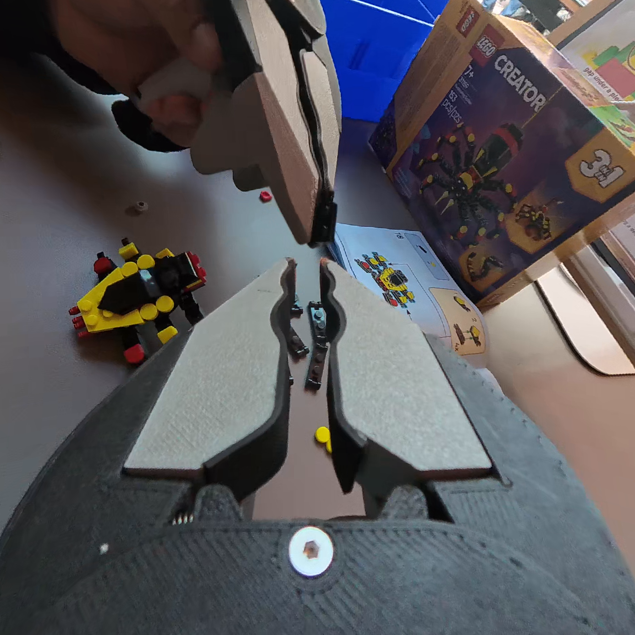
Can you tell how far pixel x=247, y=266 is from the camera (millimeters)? 239 mm
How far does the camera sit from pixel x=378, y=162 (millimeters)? 357 mm
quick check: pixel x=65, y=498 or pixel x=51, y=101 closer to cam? pixel x=65, y=498
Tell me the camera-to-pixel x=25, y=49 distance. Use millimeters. 243 mm
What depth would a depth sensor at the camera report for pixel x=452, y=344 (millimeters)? 254 mm
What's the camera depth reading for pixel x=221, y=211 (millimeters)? 252 mm
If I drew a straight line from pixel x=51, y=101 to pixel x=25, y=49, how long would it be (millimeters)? 45 mm
